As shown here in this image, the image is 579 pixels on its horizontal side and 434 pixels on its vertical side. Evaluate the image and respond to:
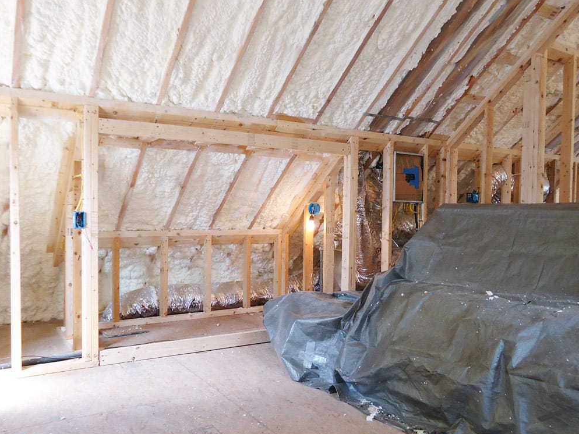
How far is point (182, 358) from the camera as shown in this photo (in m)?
3.68

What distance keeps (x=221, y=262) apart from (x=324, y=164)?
1758 millimetres

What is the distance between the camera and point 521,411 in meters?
2.01

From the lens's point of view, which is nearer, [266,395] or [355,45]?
[266,395]

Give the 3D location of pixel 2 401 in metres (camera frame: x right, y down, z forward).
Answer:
(-1.84, 1.19, 2.74)

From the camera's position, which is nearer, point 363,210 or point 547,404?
point 547,404

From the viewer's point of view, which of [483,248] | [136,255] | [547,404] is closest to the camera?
[547,404]

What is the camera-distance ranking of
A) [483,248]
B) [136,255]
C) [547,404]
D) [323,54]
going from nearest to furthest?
[547,404]
[483,248]
[323,54]
[136,255]

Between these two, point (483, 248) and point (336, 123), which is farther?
point (336, 123)

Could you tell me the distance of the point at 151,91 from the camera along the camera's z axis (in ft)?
11.4

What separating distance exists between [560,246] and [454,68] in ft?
8.41

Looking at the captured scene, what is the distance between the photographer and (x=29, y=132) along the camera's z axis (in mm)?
3481

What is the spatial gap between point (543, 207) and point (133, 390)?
9.25 feet

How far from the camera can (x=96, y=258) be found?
3348 millimetres

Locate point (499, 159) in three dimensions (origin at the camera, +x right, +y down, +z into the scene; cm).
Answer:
(255, -70, 551)

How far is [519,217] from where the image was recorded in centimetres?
258

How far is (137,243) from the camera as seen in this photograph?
4.73m

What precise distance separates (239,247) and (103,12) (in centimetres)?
320

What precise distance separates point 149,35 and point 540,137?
11.4 feet

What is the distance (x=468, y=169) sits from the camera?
18.7ft

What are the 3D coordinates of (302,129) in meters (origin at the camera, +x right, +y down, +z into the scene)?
(0.12, -0.83, 4.24)

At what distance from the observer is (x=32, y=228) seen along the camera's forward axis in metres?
4.12

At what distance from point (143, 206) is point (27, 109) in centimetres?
146
